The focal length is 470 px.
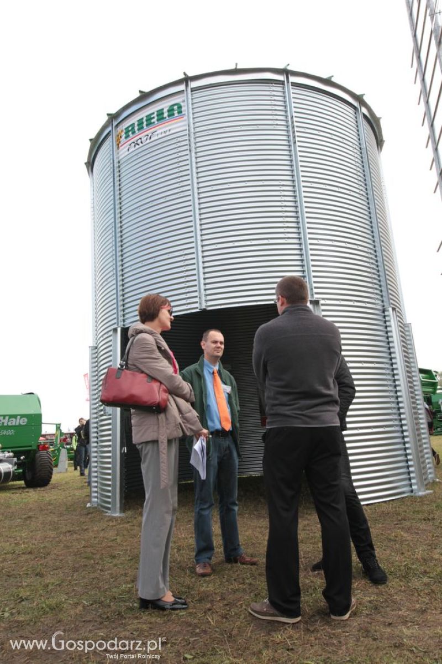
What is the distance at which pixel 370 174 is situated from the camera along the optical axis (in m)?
7.58

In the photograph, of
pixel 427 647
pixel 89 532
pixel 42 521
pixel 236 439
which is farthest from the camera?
pixel 42 521

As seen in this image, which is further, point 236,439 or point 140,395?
point 236,439

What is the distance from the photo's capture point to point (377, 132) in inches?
349

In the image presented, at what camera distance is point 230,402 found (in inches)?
173

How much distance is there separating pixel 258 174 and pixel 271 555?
17.5 ft

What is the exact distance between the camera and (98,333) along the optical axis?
8023 millimetres

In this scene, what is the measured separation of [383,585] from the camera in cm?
320

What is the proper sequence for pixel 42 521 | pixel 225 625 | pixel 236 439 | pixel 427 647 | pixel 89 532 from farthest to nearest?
pixel 42 521 > pixel 89 532 > pixel 236 439 > pixel 225 625 > pixel 427 647

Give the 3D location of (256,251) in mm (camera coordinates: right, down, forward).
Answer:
(477, -1089, 6445)

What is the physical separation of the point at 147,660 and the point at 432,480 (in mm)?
6300

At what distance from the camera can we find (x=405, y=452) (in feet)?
21.2

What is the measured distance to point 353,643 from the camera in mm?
2389

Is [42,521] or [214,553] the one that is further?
[42,521]

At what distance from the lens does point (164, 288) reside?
669cm

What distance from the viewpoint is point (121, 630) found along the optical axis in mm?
2719

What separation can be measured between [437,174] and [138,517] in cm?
572

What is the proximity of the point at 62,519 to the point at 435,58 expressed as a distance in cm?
753

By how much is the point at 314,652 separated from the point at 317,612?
19.0 inches

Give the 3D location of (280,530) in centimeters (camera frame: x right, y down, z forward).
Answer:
(33, 112, 267)

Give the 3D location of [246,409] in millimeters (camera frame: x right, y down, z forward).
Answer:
(550, 1668, 10156)

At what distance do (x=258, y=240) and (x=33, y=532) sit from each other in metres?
4.75

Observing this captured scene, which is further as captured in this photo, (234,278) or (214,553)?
(234,278)
